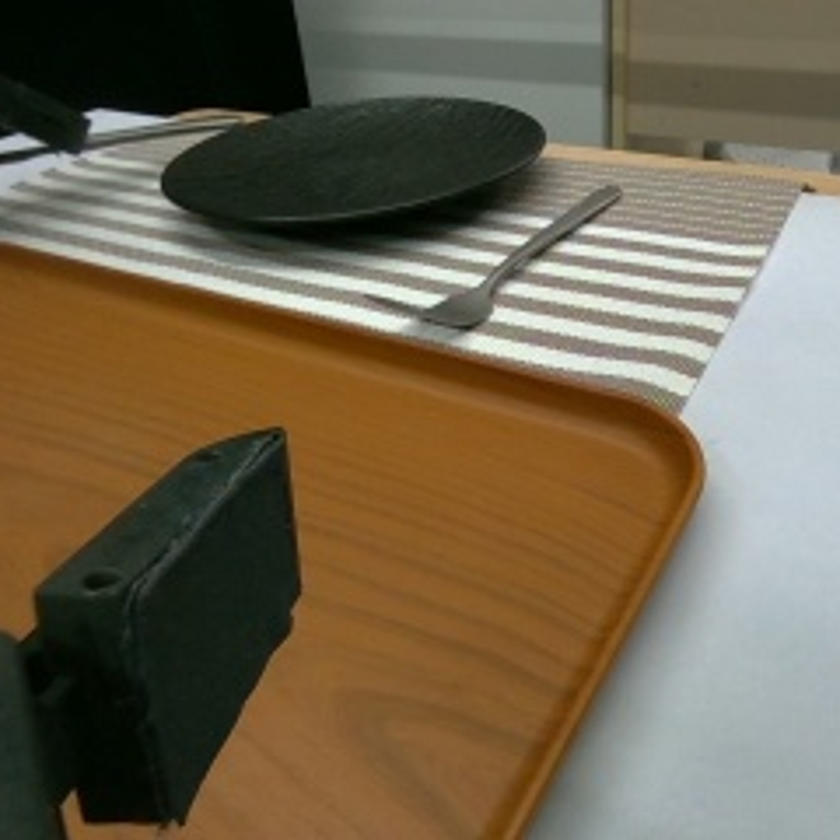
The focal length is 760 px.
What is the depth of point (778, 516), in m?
0.20
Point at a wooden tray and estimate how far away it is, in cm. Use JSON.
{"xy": [12, 376], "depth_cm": 28.2}
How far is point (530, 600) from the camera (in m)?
0.18
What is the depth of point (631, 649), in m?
0.17
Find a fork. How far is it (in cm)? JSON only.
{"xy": [463, 306], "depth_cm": 30.8}
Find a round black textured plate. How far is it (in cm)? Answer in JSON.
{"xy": [355, 162], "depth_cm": 44.5}
